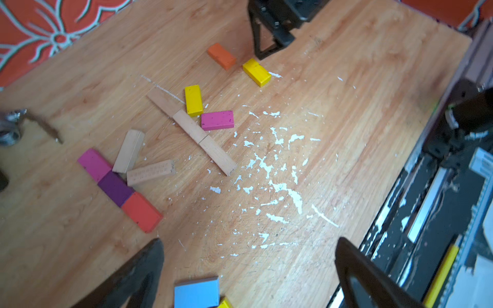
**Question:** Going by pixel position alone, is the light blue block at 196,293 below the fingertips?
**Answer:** Yes.

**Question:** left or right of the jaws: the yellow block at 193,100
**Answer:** Looks like left.

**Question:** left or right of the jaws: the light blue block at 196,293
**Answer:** Looks like left.

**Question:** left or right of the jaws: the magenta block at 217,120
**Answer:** Looks like left.

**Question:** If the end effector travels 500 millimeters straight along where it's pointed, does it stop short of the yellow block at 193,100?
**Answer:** No

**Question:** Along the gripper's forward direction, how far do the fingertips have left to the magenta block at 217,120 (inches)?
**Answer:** The magenta block at 217,120: 9.8 inches.

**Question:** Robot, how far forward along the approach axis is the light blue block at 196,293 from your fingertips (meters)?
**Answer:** Roughly 0.067 meters.

